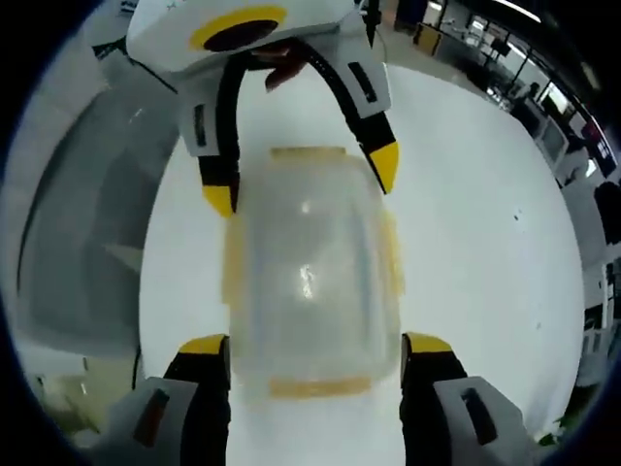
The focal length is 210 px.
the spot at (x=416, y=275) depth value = 201 millimetres
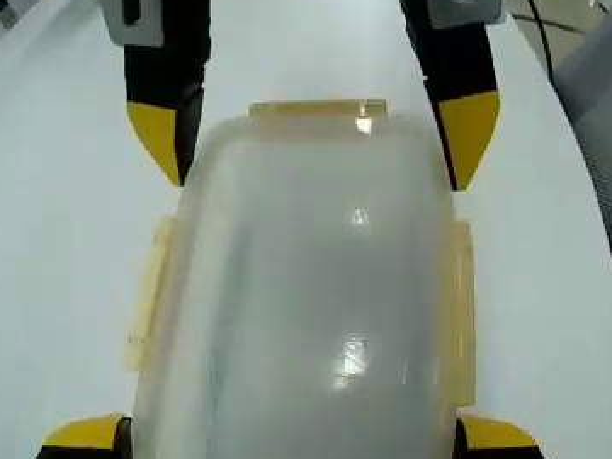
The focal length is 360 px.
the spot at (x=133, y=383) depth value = 183 millimetres
